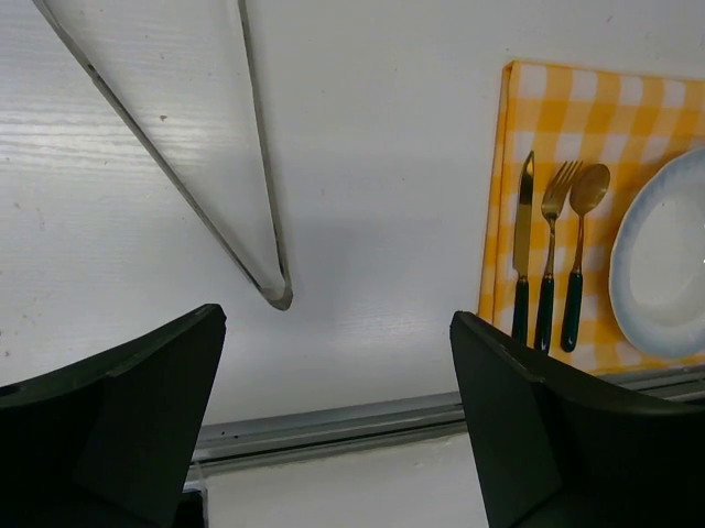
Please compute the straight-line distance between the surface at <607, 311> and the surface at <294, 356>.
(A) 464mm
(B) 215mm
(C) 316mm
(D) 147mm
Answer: C
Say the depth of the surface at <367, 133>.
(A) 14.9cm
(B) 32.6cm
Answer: B
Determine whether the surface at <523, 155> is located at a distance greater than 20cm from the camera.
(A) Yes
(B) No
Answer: A
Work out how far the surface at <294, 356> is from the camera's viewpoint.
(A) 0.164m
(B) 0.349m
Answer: B
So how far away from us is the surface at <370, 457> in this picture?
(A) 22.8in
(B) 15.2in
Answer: B
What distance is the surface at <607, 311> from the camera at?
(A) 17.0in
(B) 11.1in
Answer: A
